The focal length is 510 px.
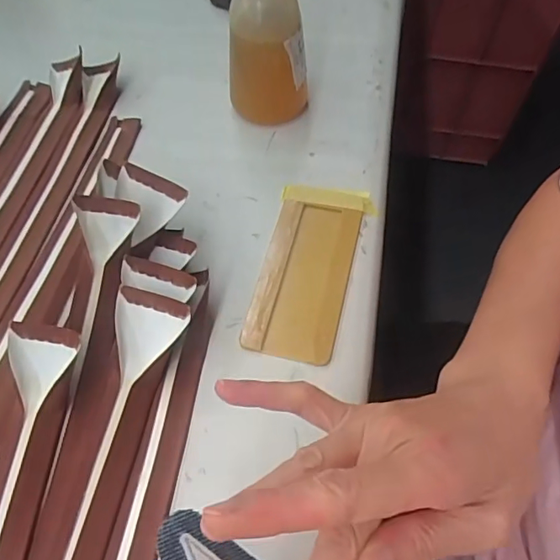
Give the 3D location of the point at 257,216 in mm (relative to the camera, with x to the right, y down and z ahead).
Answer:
(-17, -48, 385)

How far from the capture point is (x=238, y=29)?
379 mm

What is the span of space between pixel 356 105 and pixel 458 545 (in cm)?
36.3

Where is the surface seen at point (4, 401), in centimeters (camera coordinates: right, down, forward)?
(-15.8, 7.0, 29.4)

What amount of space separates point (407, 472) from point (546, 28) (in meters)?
1.283

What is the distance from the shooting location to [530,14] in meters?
1.145

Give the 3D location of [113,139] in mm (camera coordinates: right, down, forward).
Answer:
(-141, -119, 433)

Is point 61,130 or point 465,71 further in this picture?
point 465,71

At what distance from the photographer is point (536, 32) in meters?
1.172

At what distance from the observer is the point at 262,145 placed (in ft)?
1.404

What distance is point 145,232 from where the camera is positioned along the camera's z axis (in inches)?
13.62

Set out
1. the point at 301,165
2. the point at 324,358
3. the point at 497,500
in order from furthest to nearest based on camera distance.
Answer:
the point at 301,165 > the point at 324,358 > the point at 497,500

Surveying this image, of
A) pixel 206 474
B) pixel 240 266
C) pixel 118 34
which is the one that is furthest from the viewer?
pixel 118 34

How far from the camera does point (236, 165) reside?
417mm

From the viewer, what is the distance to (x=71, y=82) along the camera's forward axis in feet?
1.534

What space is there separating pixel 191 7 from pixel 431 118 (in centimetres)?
93.3

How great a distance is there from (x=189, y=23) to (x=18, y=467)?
1.458 ft

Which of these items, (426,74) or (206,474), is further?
(426,74)

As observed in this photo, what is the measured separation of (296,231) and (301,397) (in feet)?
0.539

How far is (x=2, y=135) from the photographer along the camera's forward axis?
433 mm

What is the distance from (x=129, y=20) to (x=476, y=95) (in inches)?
40.01

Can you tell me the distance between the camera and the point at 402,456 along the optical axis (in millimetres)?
204

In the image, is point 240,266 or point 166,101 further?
point 166,101
